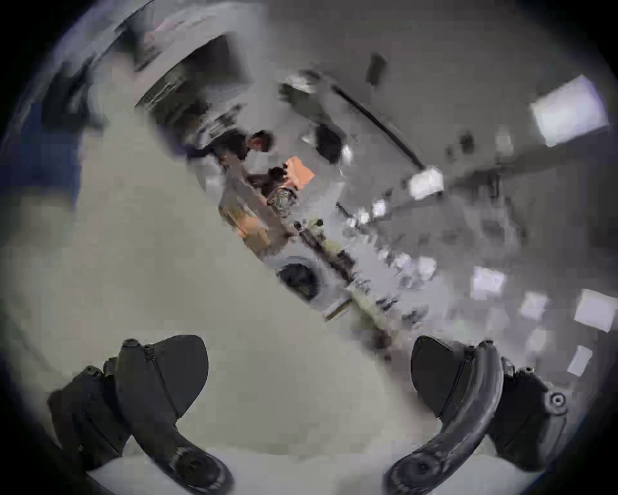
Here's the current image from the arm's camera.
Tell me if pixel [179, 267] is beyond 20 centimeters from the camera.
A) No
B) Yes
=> B) Yes
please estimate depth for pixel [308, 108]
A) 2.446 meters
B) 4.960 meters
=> B) 4.960 meters
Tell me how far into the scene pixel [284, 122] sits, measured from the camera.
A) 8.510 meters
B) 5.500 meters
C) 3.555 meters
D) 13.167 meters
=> B) 5.500 meters
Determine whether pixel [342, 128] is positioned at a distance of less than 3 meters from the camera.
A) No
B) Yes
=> A) No
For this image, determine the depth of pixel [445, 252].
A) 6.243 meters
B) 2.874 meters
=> A) 6.243 meters
